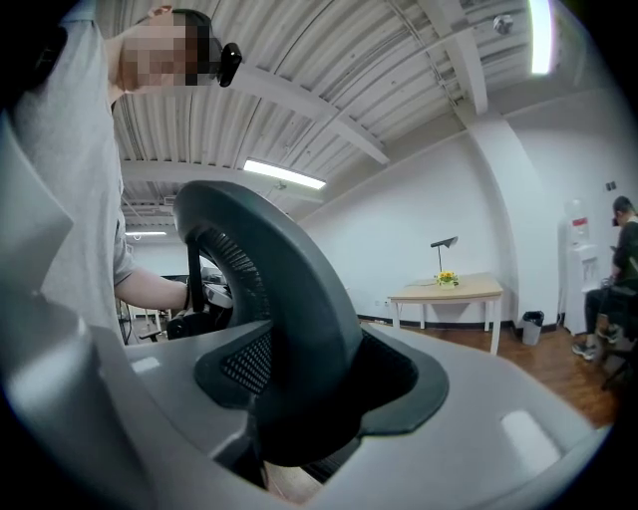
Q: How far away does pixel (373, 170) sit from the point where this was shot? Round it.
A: 234 cm.
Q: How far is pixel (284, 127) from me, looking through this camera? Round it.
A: 160 cm.
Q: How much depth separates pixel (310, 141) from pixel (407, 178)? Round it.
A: 46 cm.
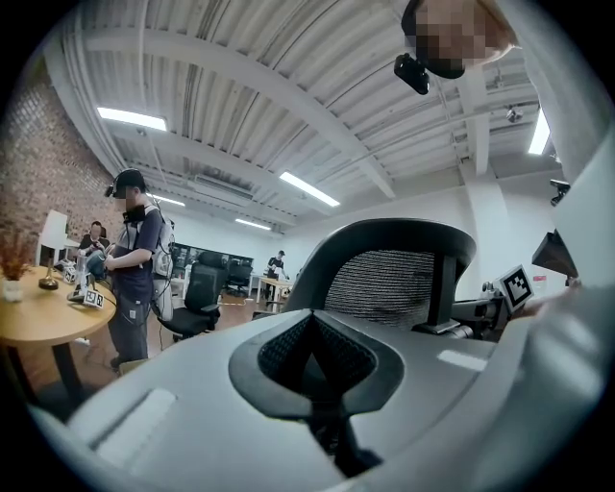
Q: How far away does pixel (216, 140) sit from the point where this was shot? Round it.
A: 184 cm.
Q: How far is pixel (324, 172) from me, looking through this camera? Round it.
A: 257 cm.
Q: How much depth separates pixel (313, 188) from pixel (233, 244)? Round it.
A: 236 cm.
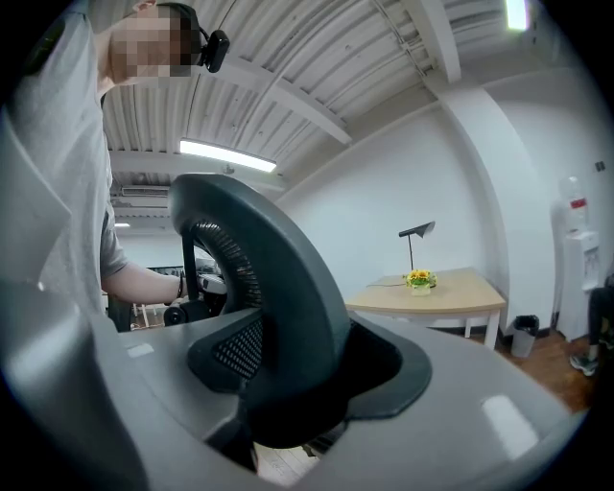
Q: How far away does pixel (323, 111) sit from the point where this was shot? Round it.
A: 141 cm.
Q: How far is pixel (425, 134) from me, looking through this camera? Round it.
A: 116 cm.
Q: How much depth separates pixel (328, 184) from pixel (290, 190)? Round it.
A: 60 cm.
